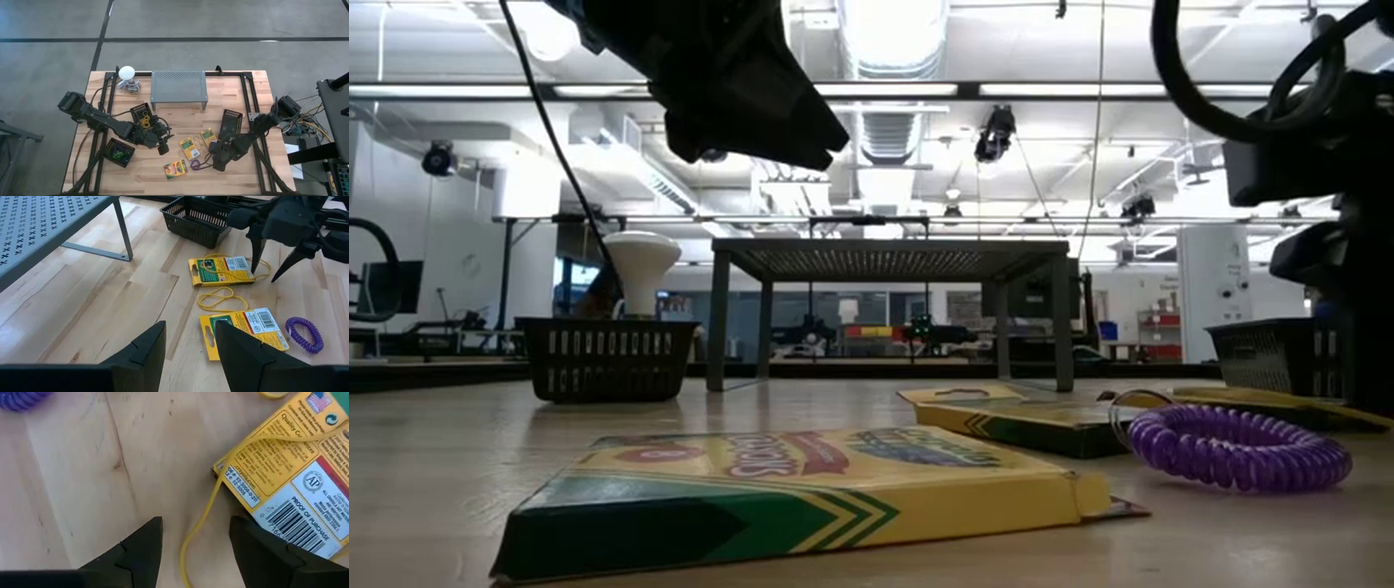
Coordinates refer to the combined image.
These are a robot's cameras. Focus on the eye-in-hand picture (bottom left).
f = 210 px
The direct distance between the surface at x=208, y=485 and the surface at x=254, y=481 works out to 0.9 inches.
Looking through the camera, the surface at x=286, y=505 is about 3.7 inches away.
distance from the surface at x=65, y=551 to the surface at x=51, y=502 is roughly 1.1 inches
The surface at x=51, y=502 is at a depth of 4.4 inches.
In the real scene, the surface at x=286, y=505 and the surface at x=348, y=556 are separated by 1.9 inches, point to point.
From the lens, the surface at x=65, y=551 is about 4.4 inches away.
